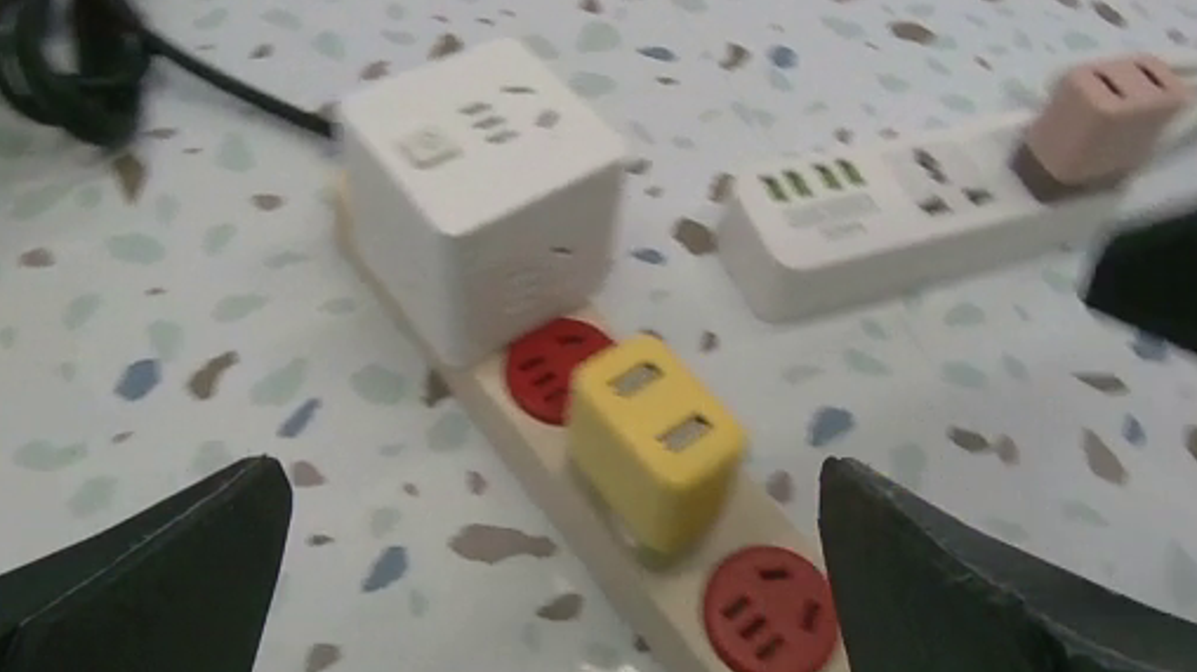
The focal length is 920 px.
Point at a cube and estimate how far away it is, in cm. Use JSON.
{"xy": [484, 173], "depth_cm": 23.4}
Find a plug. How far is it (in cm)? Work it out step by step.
Position in the image: (651, 439)
Endpoints: (586, 362), (715, 516)
Size in pixels = sqrt((715 - 586)^2 + (516 - 362)^2) = 201 px
True size ≈ 4.9 cm
Depth = focal length * true size / size in pixels = 920 * 4.9 / 201 = 22.4 cm
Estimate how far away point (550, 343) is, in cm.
27.6
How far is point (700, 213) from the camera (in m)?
0.357
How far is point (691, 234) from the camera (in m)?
0.350
